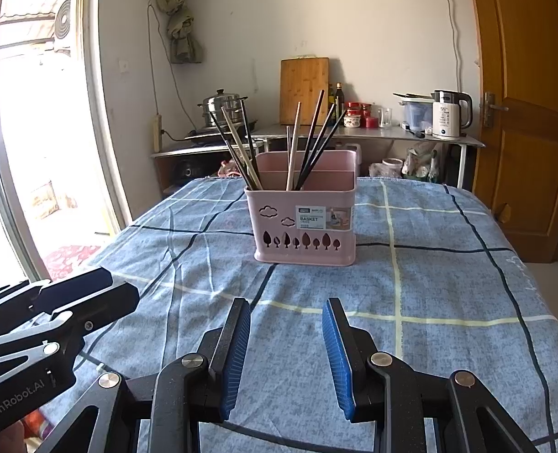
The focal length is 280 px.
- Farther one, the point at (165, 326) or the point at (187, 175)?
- the point at (187, 175)
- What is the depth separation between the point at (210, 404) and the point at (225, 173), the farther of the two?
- about 1.47 metres
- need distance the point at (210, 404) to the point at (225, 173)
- about 1.54 metres
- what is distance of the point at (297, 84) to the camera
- about 1.57 metres
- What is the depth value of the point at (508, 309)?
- about 0.24 metres
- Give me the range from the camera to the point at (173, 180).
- about 1.74 metres
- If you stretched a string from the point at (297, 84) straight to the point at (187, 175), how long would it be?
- about 0.89 metres
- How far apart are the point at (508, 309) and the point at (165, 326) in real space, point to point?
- about 0.41 metres
